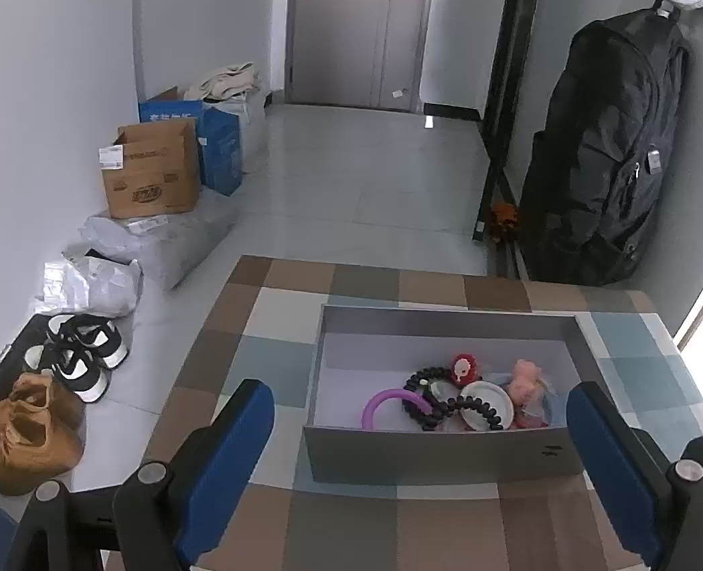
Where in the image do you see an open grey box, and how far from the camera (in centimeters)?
[439, 456], 20.8 centimeters

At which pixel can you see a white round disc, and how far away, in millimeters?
(478,418), 256 millimeters

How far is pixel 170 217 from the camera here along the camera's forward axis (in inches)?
41.70

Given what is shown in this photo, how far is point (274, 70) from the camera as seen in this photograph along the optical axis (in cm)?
233.4

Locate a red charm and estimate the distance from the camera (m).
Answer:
(464, 369), 0.282 m

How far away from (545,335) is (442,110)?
2418 mm

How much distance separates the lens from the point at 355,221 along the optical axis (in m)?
1.335

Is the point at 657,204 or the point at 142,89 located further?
the point at 142,89

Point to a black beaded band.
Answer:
[421, 386]

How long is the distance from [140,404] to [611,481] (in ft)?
2.866

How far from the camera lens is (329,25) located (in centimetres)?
214.8

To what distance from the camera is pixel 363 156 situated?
1.793 metres

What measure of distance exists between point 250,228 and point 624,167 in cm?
107.7

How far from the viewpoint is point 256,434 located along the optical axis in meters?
0.098

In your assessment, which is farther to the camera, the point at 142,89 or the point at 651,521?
the point at 142,89

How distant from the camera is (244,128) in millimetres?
1425

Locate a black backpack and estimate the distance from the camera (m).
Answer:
(606, 171), 0.456 m

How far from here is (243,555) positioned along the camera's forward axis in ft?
0.631

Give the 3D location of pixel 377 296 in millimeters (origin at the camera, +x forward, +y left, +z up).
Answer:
(380, -24, -10)

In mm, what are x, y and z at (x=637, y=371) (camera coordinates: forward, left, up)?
(296, -250, -79)

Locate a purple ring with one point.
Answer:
(382, 403)

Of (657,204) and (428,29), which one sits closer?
(657,204)

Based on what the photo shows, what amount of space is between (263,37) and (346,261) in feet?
5.640
